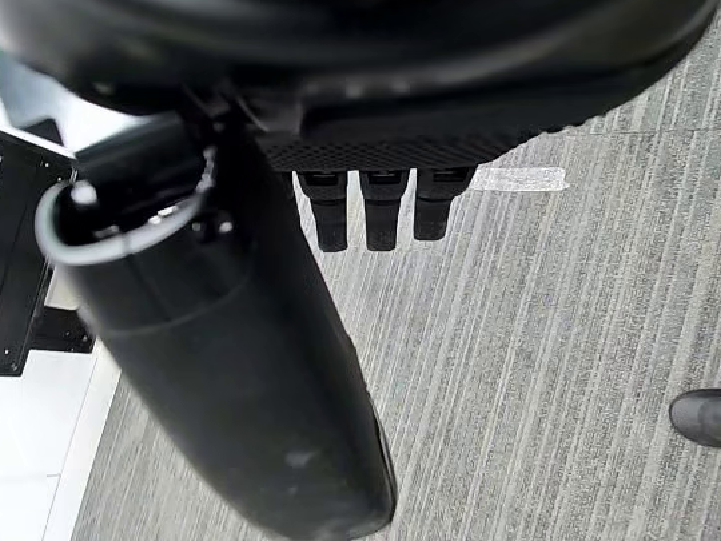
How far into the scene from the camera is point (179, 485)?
42.95 inches

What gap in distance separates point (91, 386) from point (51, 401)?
113 mm

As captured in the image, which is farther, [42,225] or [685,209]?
[685,209]

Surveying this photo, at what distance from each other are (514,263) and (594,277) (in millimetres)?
121

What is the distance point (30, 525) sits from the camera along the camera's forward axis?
1.210 metres

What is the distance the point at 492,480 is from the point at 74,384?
130.0 centimetres

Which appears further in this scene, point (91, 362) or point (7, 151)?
point (91, 362)

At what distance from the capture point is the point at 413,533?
0.694 metres

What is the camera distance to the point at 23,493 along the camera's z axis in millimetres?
1193

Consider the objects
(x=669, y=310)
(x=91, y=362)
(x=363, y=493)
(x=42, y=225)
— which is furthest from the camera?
(x=91, y=362)

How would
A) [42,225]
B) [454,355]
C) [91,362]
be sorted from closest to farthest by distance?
[42,225] < [454,355] < [91,362]

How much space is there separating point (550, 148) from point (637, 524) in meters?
0.567

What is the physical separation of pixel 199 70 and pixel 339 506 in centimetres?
7.1

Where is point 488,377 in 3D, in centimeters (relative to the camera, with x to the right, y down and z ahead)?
(21.3, 17.9, 68.1)

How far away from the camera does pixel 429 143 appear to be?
2.94 inches

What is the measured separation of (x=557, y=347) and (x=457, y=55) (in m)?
0.664

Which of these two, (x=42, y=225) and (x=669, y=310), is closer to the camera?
(x=42, y=225)

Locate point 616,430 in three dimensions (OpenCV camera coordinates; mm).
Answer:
(350, 220, 559)

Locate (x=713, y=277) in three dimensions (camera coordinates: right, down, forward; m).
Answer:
(0.458, 0.009, 0.535)

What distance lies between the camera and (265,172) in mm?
58

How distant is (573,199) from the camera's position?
2.174ft

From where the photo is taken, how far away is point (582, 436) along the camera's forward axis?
0.582m

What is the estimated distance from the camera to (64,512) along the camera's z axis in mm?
1285
